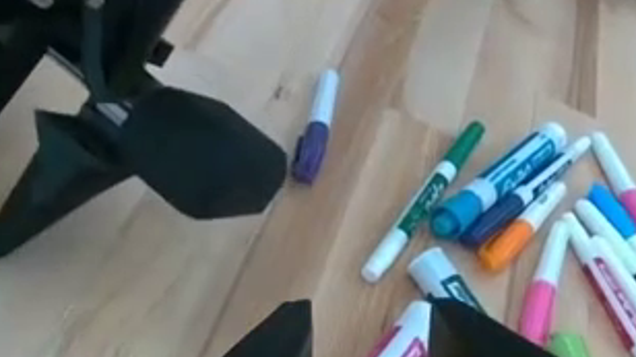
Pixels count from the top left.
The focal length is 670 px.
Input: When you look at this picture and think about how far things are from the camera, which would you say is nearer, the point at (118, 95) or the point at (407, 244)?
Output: The point at (118, 95).
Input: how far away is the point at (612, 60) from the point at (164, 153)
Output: 16 inches.
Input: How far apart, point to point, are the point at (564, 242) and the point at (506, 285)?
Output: 2 inches.
